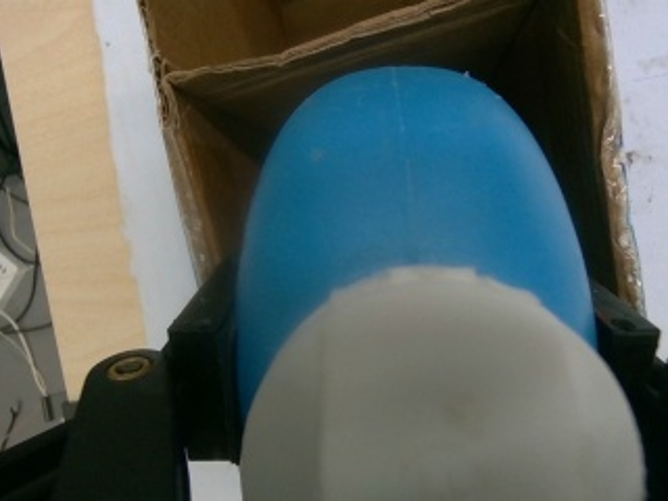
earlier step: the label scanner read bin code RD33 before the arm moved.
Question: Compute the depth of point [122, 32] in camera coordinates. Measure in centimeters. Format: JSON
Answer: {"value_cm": 29.5}

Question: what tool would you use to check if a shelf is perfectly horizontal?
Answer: a spirit level

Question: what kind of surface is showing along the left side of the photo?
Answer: light wood with a white strip

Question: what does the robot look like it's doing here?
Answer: moving an item into or out of a box

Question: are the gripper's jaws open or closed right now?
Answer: they're closed around the thing they're holding.

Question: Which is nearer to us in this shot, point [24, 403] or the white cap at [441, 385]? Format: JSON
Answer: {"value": "white cap at [441, 385]"}

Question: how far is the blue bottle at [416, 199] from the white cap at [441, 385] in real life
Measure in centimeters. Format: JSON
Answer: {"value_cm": 3.3}

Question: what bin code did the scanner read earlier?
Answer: RD33

